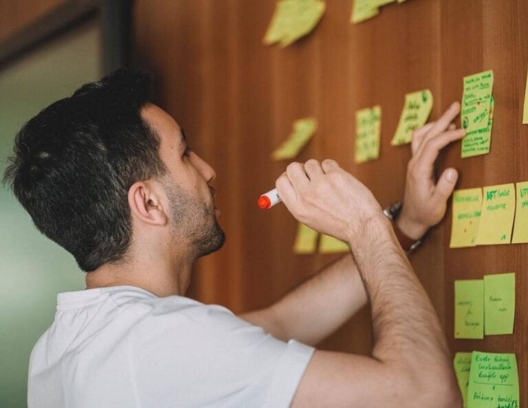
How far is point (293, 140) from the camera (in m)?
1.879
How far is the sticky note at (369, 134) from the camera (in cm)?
172.5
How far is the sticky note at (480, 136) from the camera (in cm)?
153.1
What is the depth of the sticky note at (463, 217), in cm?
155.0
